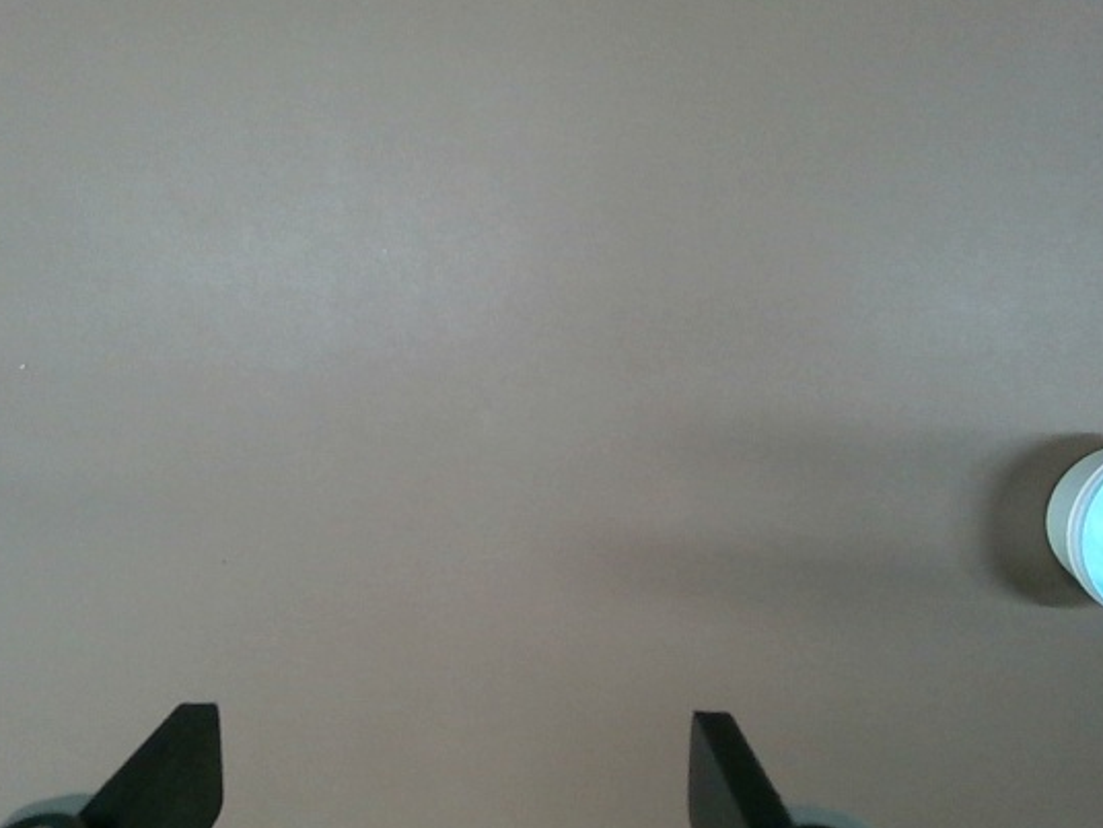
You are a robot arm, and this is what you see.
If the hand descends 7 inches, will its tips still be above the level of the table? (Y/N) Y
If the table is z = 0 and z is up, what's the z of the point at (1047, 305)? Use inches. 0.0 inches
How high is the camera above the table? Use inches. 22.1 inches
